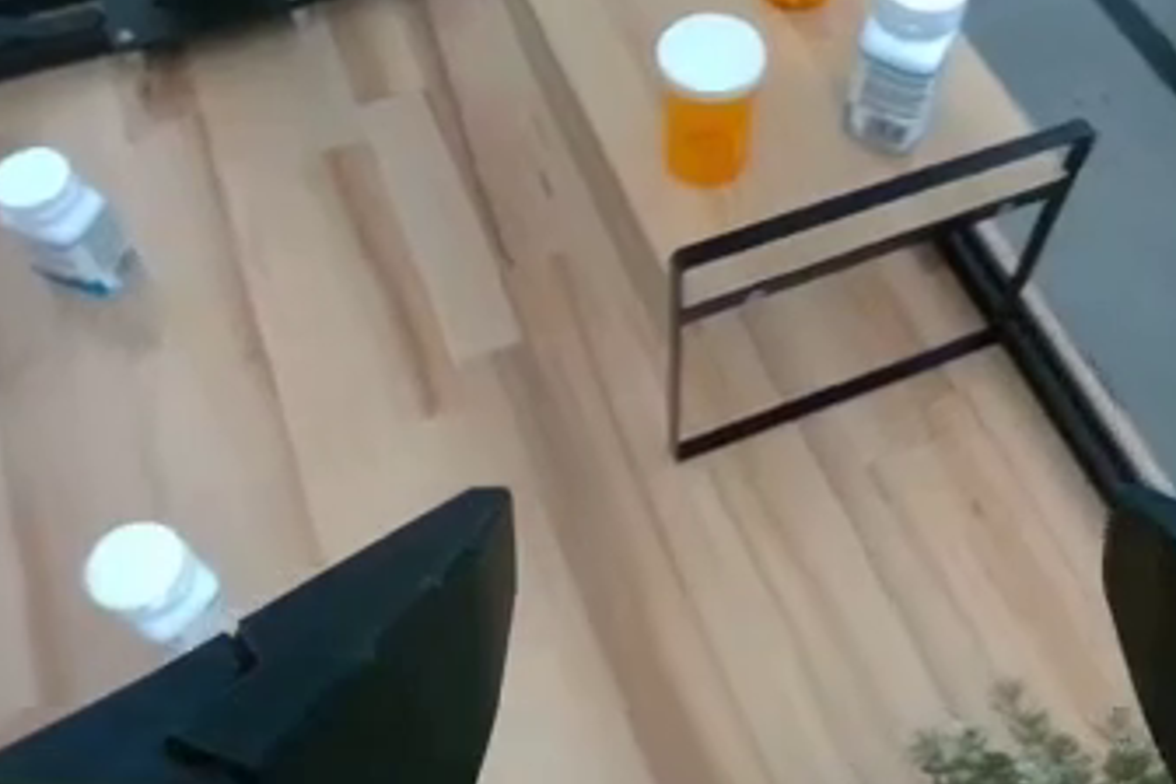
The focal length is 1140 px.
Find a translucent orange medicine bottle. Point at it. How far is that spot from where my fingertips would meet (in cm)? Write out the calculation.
Where the fingertips would meet: at (826, 529), depth: about 10.9 cm
Translucent orange medicine bottle: at (712, 43), depth: about 47.6 cm
Forward = object depth - fingertip depth = 47.6 - 10.9 = 36.7 cm
Right of the fingertips: about -1.2 cm
Down from the fingertips: about -14.0 cm
Straight-line distance = sqrt(forward^2 + right^2 + down^2) = sqrt(36.7^2 + (-1.2)^2 + (-14.0)^2) = 39.3 cm
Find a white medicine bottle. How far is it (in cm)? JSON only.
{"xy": [152, 579], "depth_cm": 47.6}
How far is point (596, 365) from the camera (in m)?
0.637
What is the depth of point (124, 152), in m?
0.697
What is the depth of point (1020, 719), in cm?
42.4
